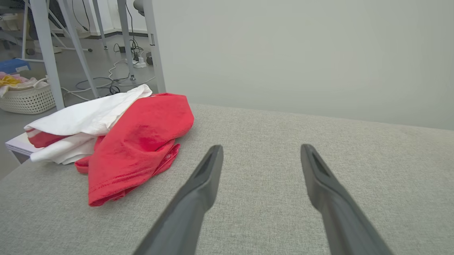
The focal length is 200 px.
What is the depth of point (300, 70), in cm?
62.2
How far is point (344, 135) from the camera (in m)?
0.381
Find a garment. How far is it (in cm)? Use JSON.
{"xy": [136, 149], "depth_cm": 23.1}
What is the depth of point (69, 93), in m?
1.198
